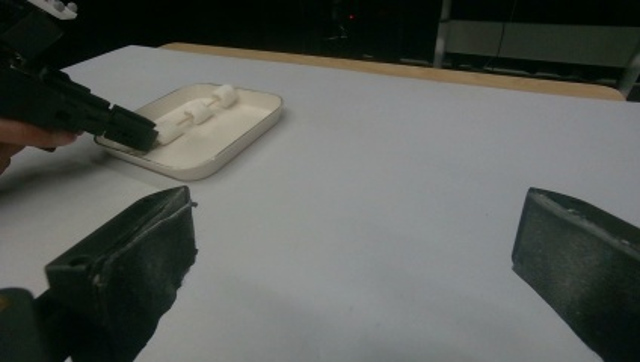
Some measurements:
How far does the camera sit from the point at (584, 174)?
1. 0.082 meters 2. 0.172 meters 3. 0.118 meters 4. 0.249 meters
4
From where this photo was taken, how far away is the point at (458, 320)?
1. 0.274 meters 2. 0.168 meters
2
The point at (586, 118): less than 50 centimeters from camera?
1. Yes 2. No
1
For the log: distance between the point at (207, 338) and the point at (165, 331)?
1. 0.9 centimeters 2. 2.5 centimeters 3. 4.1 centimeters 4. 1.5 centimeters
2
